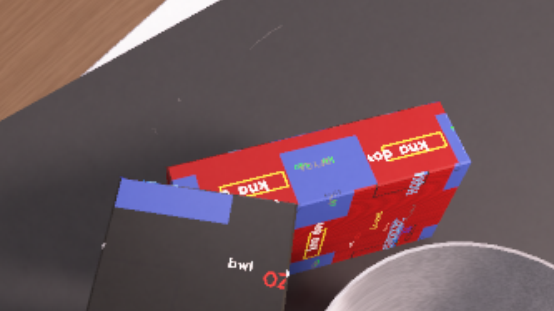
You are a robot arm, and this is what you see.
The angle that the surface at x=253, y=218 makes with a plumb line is 90 deg.
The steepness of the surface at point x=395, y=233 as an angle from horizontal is 90 deg.
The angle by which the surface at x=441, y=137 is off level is 0 deg.
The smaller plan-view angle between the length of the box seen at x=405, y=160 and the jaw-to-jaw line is 16 deg.
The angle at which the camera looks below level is 58 deg.
